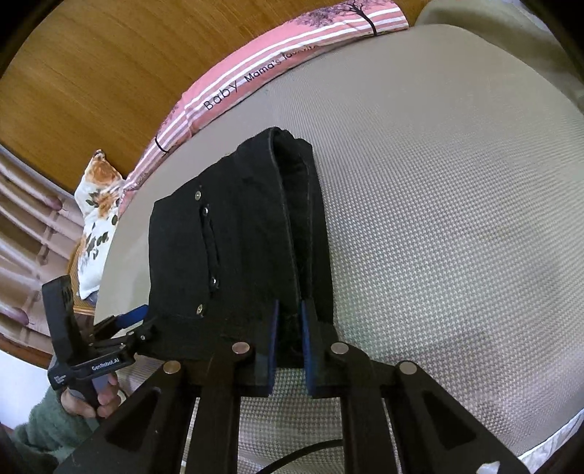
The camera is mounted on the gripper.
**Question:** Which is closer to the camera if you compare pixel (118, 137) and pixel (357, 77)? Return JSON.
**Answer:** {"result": "pixel (357, 77)"}

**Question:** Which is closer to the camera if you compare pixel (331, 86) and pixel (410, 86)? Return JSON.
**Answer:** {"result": "pixel (410, 86)"}

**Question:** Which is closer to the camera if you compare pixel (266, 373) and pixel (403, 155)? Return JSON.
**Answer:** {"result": "pixel (266, 373)"}

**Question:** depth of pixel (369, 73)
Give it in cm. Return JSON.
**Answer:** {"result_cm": 23}

